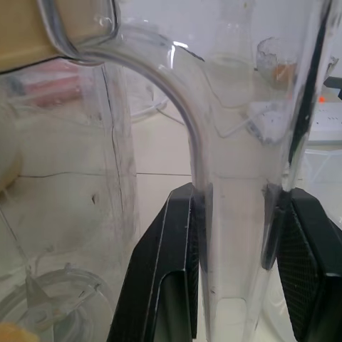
Is the spot at pixel (328,233) less than 100 millimeters from the camera? (yes/no)
=> yes
If I'm looking through this camera, how far away is the spot at pixel (286,259) (mm)? A rough figure will do. Just the number.
=> 71
Which lies at the greater depth: the spot at pixel (300,250) or the spot at pixel (213,323)?
=> spot at pixel (213,323)
